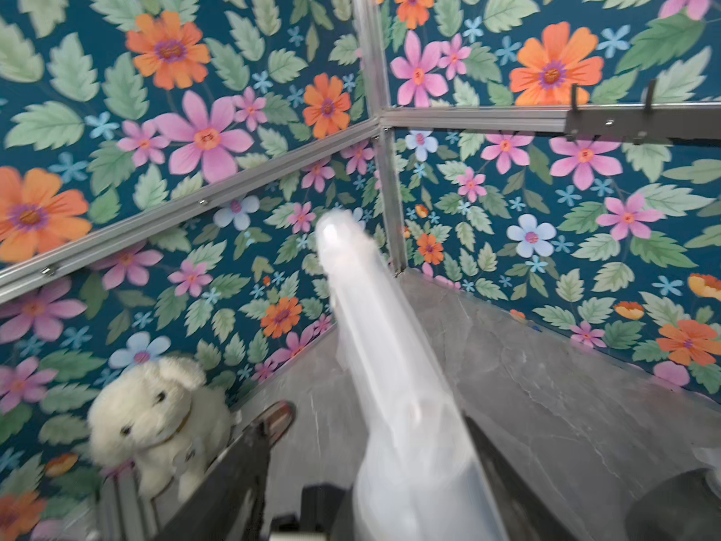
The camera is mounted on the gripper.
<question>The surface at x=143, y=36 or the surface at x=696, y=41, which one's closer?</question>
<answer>The surface at x=696, y=41.</answer>
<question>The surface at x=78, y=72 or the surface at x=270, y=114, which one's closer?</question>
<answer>The surface at x=78, y=72.</answer>
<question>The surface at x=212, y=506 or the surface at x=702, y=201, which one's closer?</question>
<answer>The surface at x=212, y=506.</answer>
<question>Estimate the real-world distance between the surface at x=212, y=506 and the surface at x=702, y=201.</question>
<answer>Around 595 mm.</answer>
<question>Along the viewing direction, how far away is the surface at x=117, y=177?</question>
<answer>Around 421 mm.</answer>
